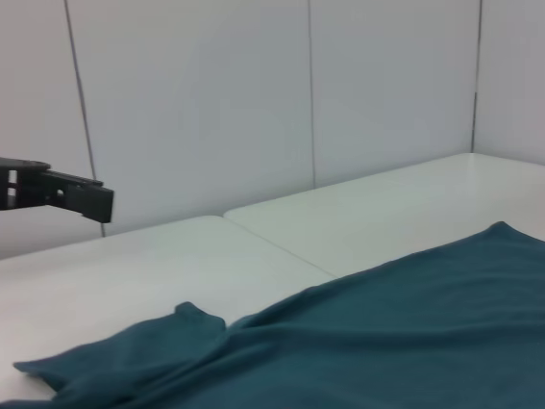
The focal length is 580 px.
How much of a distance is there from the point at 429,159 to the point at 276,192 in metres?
0.351

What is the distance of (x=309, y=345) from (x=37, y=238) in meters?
0.486

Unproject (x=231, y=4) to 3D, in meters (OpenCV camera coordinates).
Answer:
(-0.063, -0.303, 0.889)

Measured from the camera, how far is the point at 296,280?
0.676 m

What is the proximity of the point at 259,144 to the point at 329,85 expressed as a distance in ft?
0.546

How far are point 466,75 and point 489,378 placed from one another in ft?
2.680

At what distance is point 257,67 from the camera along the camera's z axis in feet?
3.076

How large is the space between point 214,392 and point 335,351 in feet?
0.390

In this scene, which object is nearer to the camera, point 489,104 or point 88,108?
point 88,108

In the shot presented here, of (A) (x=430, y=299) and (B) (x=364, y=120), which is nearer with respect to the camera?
(A) (x=430, y=299)

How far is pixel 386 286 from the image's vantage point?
25.23 inches

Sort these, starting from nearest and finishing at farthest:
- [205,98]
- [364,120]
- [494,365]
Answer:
[494,365], [205,98], [364,120]

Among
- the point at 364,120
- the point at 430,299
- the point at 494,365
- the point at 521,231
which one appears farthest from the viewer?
the point at 364,120

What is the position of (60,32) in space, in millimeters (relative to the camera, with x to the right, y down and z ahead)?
(-282, -229, 780)

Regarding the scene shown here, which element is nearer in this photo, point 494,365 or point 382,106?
point 494,365

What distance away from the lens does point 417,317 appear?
1.882ft

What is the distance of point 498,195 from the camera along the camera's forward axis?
0.936 meters

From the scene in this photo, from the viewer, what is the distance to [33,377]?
51.8 cm

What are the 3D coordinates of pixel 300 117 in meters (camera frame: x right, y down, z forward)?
(0.048, -0.149, 1.003)

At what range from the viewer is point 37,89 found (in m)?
0.783

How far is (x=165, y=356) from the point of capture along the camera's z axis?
51.9 cm

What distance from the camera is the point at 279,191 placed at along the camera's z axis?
3.347 ft

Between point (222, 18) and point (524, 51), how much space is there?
0.561 metres
